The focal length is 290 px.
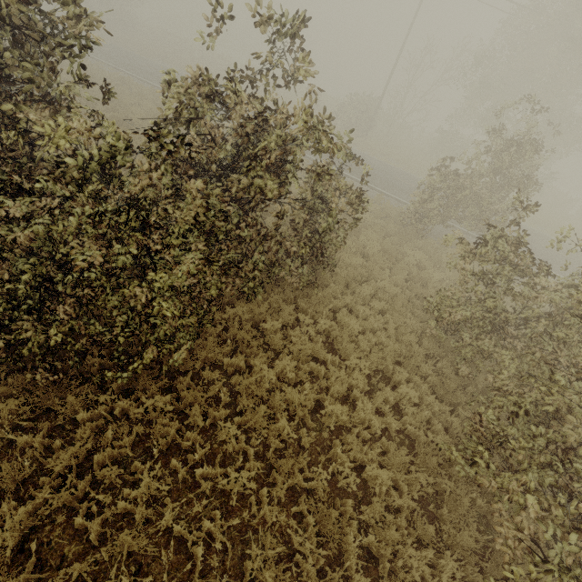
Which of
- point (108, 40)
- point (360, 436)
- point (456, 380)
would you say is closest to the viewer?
point (360, 436)

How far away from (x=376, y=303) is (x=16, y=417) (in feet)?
27.4

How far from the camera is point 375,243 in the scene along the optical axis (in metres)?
11.7

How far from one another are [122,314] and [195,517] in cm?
335

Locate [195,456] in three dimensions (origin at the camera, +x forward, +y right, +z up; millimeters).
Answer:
(4852, -1584, -2767)

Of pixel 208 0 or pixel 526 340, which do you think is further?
pixel 526 340

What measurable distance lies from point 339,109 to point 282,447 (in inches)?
1294

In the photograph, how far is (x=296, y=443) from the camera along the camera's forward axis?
5.59 metres

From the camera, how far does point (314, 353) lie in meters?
7.34

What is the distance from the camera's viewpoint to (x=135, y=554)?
13.1 feet

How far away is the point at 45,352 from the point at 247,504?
406 cm

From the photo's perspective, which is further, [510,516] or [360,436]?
[360,436]

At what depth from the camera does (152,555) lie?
404 cm

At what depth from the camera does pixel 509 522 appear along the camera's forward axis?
411cm

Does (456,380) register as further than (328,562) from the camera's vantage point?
Yes

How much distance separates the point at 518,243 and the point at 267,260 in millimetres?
5754

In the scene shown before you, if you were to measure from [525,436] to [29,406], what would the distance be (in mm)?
8042

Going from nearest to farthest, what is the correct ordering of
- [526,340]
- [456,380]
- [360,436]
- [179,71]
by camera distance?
[360,436]
[526,340]
[456,380]
[179,71]

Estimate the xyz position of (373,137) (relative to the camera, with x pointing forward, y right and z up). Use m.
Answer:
(29.78, 8.42, 15.68)

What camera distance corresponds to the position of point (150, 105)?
17531mm
